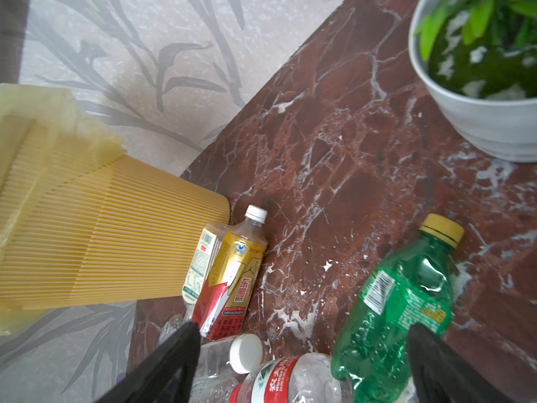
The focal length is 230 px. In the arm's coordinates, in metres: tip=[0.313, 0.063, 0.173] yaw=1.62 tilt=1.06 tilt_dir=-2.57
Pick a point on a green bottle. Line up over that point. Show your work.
Green bottle: pixel (405, 296)
Where the gripper would land: (415, 315)
Gap right in the picture ≈ 0.004 m
Gap up in the picture ≈ 0.016 m
Picture right, in the arm's axes = (cos(yaw), sin(yaw)) = (cos(1.62), sin(1.62)) = (-0.049, 0.999)
Picture up, in the arm's axes = (-sin(yaw), cos(yaw)) = (-0.999, -0.049)
Move = gap right × picture right + gap up × picture up = 0.004 × (-0.049, 0.999) + 0.016 × (-0.999, -0.049) = (-0.016, 0.003) m
Goal = tip + move = (0.313, 0.063) + (-0.016, 0.003) = (0.297, 0.066) m
Length of the move = √((-0.016)² + 0.003²) = 0.016 m
Already lined up (within 0.02 m)? 0.016 < 0.02, so yes
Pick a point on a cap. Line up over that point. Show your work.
Cap: pixel (437, 225)
Where the gripper would land: (415, 315)
Gap right in the picture ≈ 0.038 m
Gap up in the picture ≈ 0.066 m
Picture right, in the arm's axes = (cos(yaw), sin(yaw)) = (cos(1.62), sin(1.62)) = (-0.049, 0.999)
Picture up, in the arm's axes = (-sin(yaw), cos(yaw)) = (-0.999, -0.049)
Move = gap right × picture right + gap up × picture up = 0.038 × (-0.049, 0.999) + 0.066 × (-0.999, -0.049) = (-0.068, 0.035) m
Goal = tip + move = (0.313, 0.063) + (-0.068, 0.035) = (0.245, 0.098) m
Length of the move = √((-0.068)² + 0.035²) = 0.076 m
Already lined up (within 0.02 m)? 0.076 ≥ 0.02, so no
